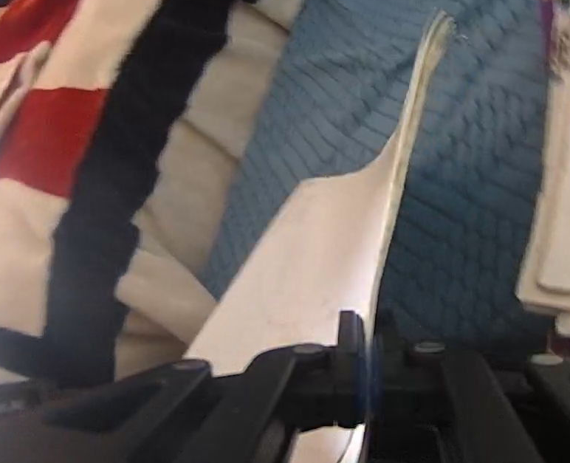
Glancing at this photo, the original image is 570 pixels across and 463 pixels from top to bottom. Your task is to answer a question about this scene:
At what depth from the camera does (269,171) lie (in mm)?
428

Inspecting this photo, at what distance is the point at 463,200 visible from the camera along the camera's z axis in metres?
0.28

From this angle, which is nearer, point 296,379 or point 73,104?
point 296,379

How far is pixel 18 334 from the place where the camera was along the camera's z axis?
0.35 m

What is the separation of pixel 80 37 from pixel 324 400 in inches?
17.36

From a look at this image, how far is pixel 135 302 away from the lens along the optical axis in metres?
0.39

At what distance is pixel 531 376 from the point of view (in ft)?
0.26

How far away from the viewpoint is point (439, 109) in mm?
316

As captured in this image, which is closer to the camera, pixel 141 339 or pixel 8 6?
pixel 141 339

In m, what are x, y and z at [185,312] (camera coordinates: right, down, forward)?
(-0.075, 0.061, 0.404)

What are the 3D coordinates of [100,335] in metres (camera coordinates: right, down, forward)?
(-0.134, 0.075, 0.375)

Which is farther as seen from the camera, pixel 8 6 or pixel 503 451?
pixel 8 6

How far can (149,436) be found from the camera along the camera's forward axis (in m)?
0.07

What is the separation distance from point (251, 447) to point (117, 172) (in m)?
0.37

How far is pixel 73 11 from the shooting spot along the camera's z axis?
46.4 centimetres

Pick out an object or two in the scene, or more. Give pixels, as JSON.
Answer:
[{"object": "thin white booklet", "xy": [321, 245]}]

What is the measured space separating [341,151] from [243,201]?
101mm

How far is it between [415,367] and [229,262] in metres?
0.33
